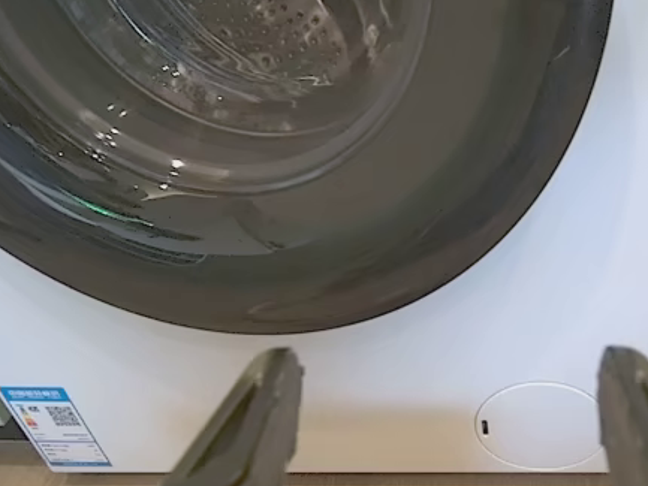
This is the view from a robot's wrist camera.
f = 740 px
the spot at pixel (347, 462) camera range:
26.8 in
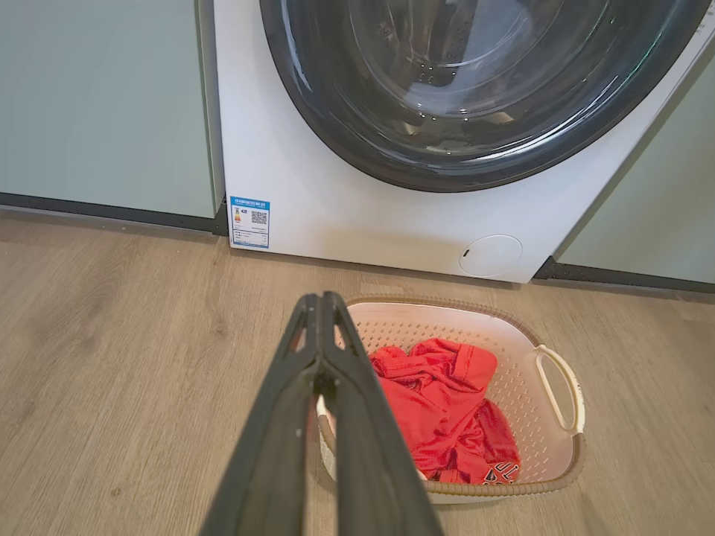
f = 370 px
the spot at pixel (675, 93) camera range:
19.9 in
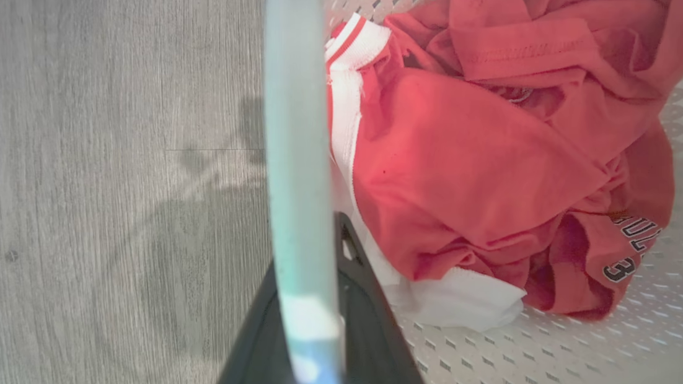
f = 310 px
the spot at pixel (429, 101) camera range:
6.3 in
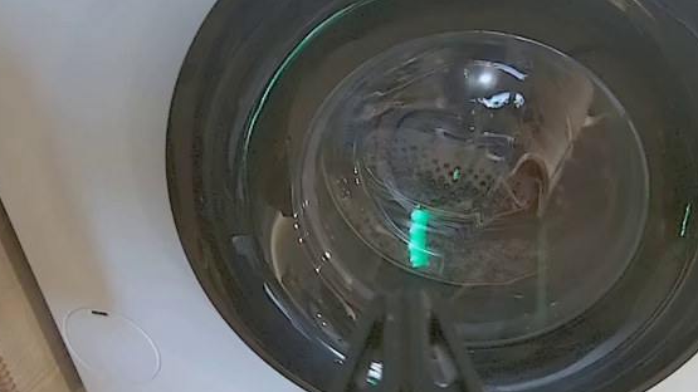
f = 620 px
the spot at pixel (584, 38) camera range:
16.2 in
